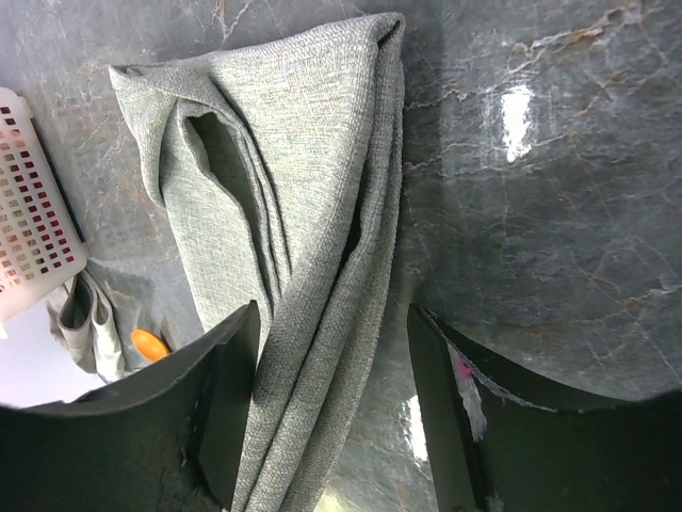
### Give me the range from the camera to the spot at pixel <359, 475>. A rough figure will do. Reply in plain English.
The range from the camera to the spot at pixel <359, 475> is 23 cm.

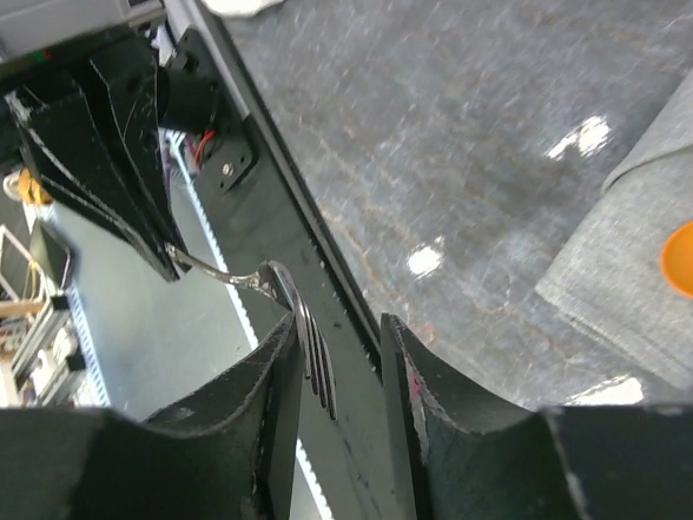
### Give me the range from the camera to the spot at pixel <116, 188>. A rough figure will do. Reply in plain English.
The range from the camera to the spot at pixel <116, 188> is 20 cm.

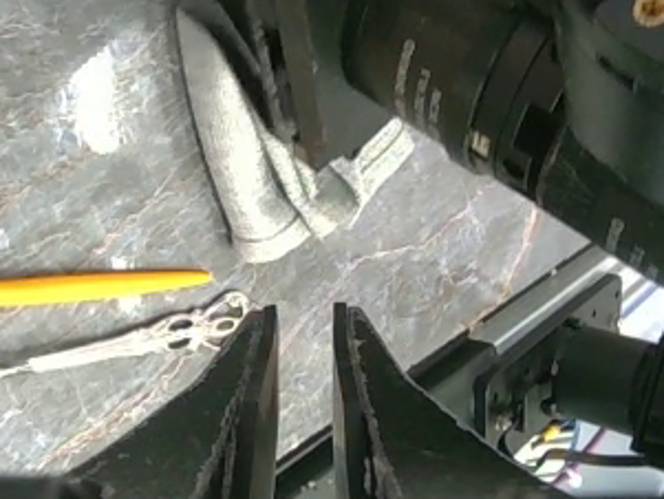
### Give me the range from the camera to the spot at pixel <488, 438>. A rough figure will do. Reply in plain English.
The range from the camera to the spot at pixel <488, 438> is 53 cm.

